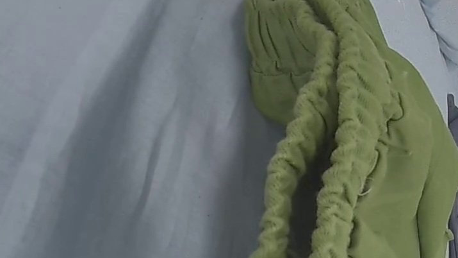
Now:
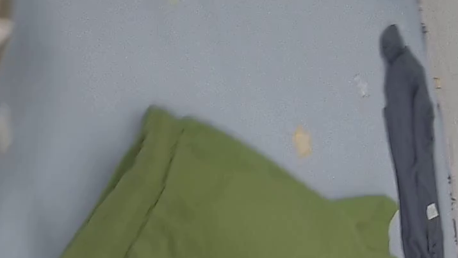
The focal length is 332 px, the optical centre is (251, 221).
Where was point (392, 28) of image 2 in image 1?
[450, 96]
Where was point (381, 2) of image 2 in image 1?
[445, 71]
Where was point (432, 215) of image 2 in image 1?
out of view
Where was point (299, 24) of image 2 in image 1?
[411, 44]
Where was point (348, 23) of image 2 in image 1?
[431, 69]
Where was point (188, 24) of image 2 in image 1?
out of view
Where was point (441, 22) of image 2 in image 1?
out of view
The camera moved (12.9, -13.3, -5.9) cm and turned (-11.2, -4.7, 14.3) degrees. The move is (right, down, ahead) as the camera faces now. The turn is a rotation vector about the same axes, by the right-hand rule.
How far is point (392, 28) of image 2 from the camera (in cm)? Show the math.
In image 1: (450, 96)
Lens distortion: too large to triangulate
Estimated depth ≈ 68.9 cm
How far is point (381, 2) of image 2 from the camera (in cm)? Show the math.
In image 1: (445, 71)
Lens distortion: too large to triangulate
Estimated depth ≈ 68.2 cm
